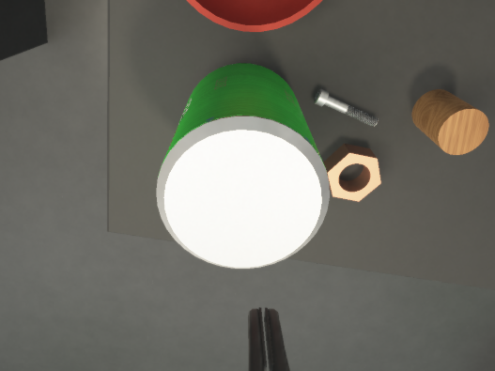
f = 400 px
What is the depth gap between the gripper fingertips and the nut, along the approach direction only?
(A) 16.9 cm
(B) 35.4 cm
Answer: (A) 16.9 cm
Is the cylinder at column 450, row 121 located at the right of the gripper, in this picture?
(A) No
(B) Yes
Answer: (B) Yes
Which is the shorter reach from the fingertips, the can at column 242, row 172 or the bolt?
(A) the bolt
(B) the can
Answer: (B) the can
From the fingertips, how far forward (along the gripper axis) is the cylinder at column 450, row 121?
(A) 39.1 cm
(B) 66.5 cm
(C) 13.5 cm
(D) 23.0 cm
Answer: (C) 13.5 cm
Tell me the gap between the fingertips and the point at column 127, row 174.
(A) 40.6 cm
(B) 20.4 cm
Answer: (B) 20.4 cm
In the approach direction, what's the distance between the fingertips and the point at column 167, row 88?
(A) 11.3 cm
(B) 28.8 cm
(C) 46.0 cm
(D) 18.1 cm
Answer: (D) 18.1 cm
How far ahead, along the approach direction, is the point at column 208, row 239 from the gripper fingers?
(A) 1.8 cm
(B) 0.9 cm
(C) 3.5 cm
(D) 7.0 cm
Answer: (D) 7.0 cm
